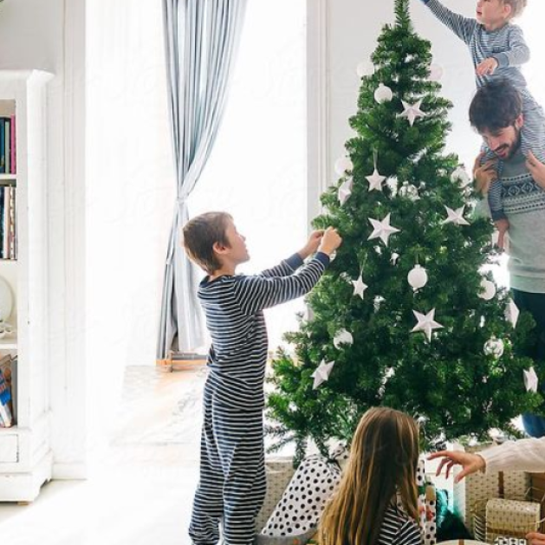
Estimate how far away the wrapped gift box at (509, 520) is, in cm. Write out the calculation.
Edge pixels: (485, 520), (541, 520)
Real size ≈ 16.2 cm
Size in pixels = 541 − 485 = 56 px
Focal length ≈ 960 px
Distance from the camera = focal length × real size / size in pixels = 960 × 16.2 / 56 = 277.7 cm
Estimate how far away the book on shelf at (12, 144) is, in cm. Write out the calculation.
Edge pixels: (12, 115), (12, 173)
Real size ≈ 22.3 cm
Size in pixels = 173 − 115 = 58 px
Distance from the camera = focal length × real size / size in pixels = 960 × 22.3 / 58 = 369.1 cm
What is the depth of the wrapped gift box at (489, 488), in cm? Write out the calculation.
Edge pixels: (453, 496), (529, 496)
Real size ≈ 22.7 cm
Size in pixels = 529 − 453 = 76 px
Distance from the camera = focal length × real size / size in pixels = 960 × 22.7 / 76 = 286.7 cm
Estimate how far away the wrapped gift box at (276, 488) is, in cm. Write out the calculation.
Edge pixels: (272, 456), (260, 531)
Real size ≈ 23.3 cm
Size in pixels = √((272 − 260)² + (531 − 456)²) = 76 px
Distance from the camera = focal length × real size / size in pixels = 960 × 23.3 / 76 = 294.3 cm
